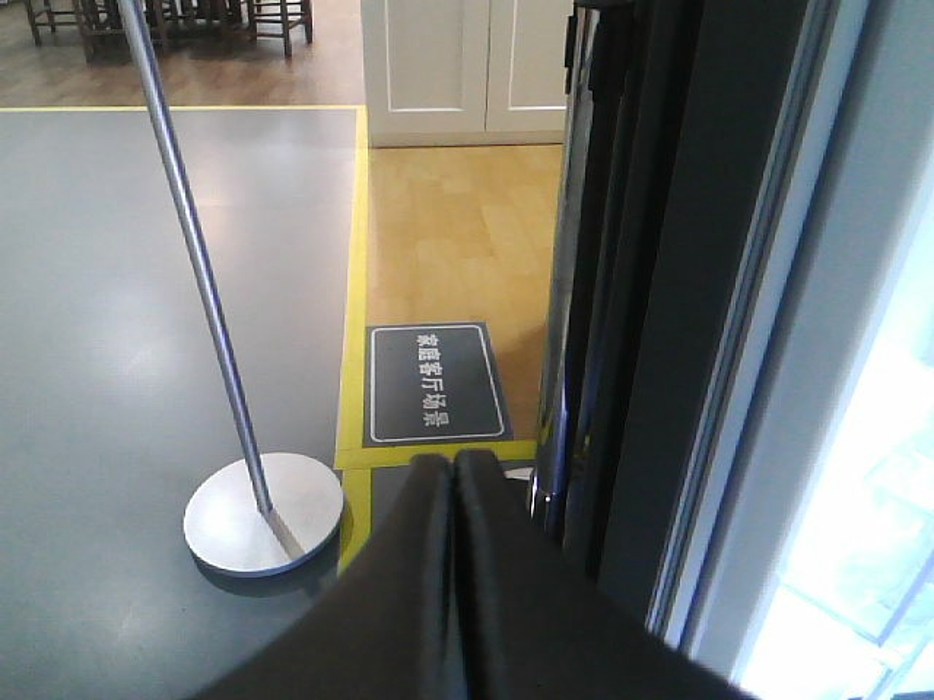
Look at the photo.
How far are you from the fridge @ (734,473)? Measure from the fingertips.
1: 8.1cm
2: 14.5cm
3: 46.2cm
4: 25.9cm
4
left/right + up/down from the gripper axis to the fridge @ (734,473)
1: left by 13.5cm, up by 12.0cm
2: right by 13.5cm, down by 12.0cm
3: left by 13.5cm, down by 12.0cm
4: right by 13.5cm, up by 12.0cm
2
